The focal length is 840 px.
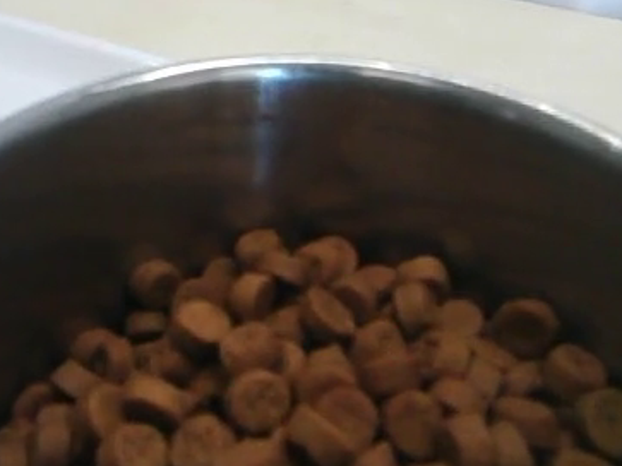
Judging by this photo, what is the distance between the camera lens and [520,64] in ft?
1.02

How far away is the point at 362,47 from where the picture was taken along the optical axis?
0.32m

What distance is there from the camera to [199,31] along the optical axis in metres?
0.32

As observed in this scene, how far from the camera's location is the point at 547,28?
34.1 cm

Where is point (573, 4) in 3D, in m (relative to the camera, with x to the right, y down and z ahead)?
(0.107, -0.095, 0.362)

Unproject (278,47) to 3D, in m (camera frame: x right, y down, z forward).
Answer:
(-0.012, -0.069, 0.312)

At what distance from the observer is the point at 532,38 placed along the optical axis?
33.2cm

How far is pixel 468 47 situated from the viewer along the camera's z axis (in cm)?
32.2

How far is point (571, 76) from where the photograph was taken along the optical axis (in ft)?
1.00

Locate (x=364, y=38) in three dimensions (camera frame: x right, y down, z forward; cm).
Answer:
(2.0, -7.4, 32.4)

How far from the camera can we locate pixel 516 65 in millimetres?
310

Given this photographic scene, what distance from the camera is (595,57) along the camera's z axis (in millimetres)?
320
